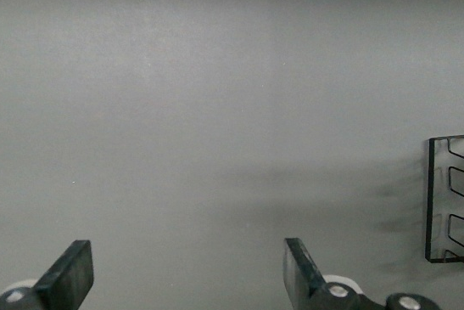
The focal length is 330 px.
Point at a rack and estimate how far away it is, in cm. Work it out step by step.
Pixel: (453, 170)
Edge pixels: (451, 136), (451, 262)
Size in the image = 262 − 136 = 126 px
Actual size ≈ 22.9 cm
Depth = focal length × actual size ÷ size in the image = 330 × 22.9 ÷ 126 = 60.0 cm
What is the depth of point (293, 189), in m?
0.587
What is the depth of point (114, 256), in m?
0.615
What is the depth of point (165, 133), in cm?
58.0
